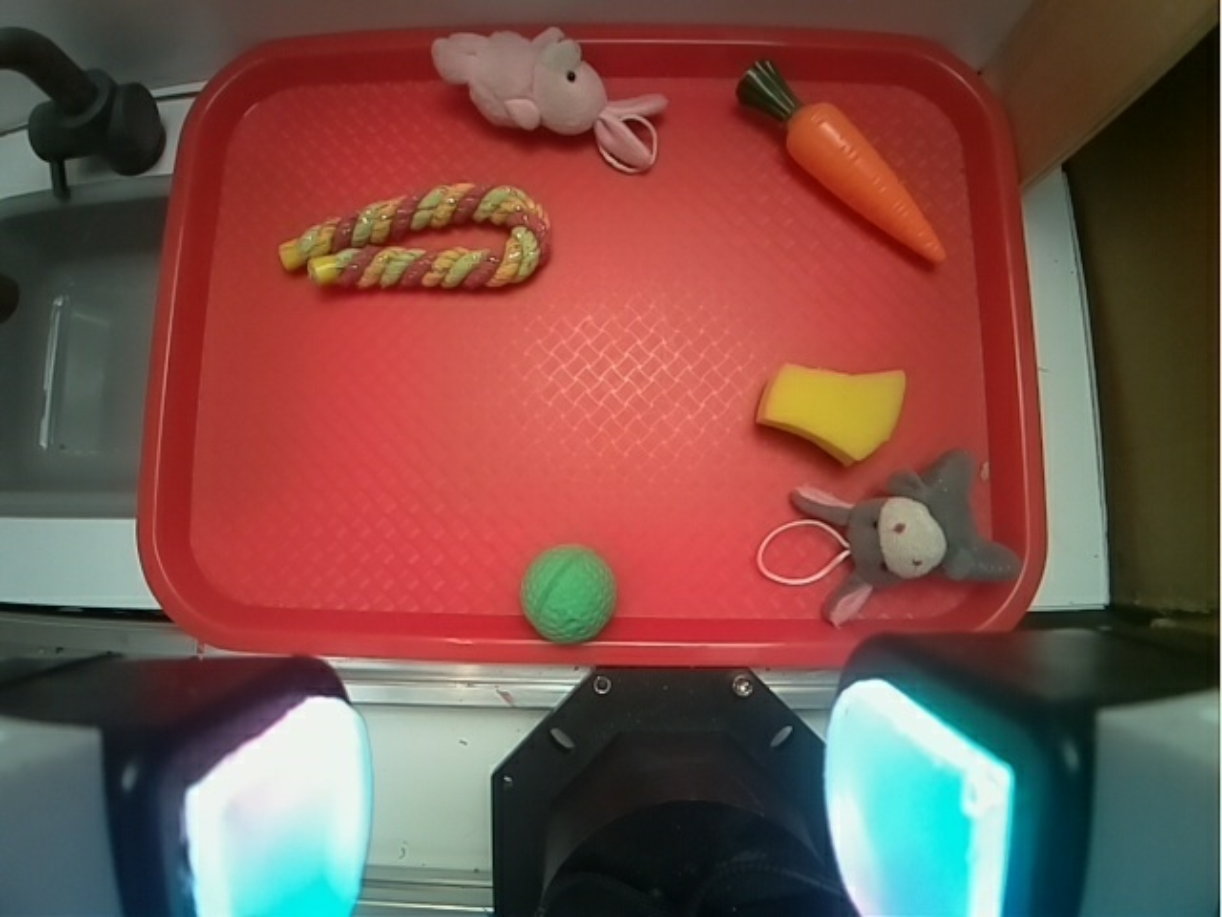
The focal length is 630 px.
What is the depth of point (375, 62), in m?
0.337
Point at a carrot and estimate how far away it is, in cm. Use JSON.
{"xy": [825, 142], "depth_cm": 31.2}
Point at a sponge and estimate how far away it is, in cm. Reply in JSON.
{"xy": [842, 411], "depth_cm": 29.0}
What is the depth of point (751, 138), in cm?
33.6
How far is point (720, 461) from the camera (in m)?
0.319
